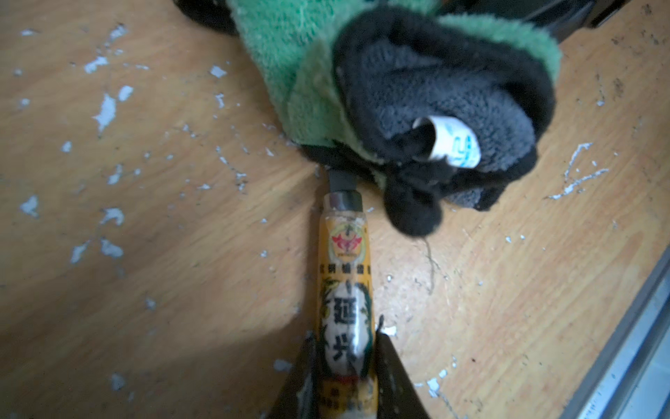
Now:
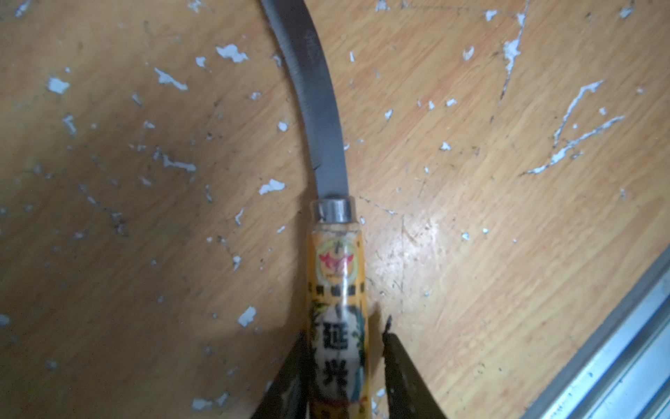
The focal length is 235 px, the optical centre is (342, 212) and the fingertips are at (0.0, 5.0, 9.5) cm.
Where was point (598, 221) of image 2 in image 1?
[601, 243]
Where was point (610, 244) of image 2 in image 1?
[612, 263]
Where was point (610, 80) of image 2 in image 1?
[596, 143]
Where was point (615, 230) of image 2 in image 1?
[613, 252]
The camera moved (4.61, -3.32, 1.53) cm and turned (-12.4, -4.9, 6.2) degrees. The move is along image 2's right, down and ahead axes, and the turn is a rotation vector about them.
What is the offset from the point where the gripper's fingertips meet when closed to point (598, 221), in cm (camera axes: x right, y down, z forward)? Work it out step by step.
In image 1: (601, 243)
Lens distortion: small
Corrected for the turn = (601, 243) rotated by (12.4, 4.9, -6.2) degrees = (652, 160)
Shift in y = 160 - 221 = -61 px
Pixels from centre = 160 - 212 = -52 px
Depth = (focal length * move down - pixels from centre * move ahead) / shift = (235 * (-3.32) - (-52) * 1.53) / (-61) = (-780.2 - (-79.56)) / (-61) = -700.64 / (-61) = 11.5 cm
Right of the camera = (x - centre x) * depth / focal length = (598 - 342) * 11.5 / 235 = 12.5 cm
Down from the camera = (y - centre y) * depth / focal length = (221 - 212) * 11.5 / 235 = 0.4 cm
Offset = (right, down, depth) - fingertips = (12.5, 0.4, 11.5) - (0.0, 5.0, 9.5) = (12.5, -4.6, 2.0) cm
Between the fingers? no
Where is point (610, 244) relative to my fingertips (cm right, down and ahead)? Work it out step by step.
In image 1: (612, 263)
Lens distortion: small
Corrected for the turn = (612, 263) rotated by (12.4, 4.9, -6.2) degrees = (662, 181)
Shift in y = 181 - 244 = -63 px
Pixels from centre = 181 - 212 = -31 px
Depth = (focal length * move down - pixels from centre * move ahead) / shift = (235 * (-3.32) - (-31) * 1.53) / (-63) = (-780.2 - (-47.43)) / (-63) = -732.77 / (-63) = 11.6 cm
Right of the camera = (x - centre x) * depth / focal length = (610 - 342) * 11.6 / 235 = 13.2 cm
Down from the camera = (y - centre y) * depth / focal length = (244 - 212) * 11.6 / 235 = 1.6 cm
Offset = (right, down, depth) - fingertips = (13.2, 1.6, 11.6) - (0.0, 5.0, 9.5) = (13.2, -3.4, 2.1) cm
Between the fingers? no
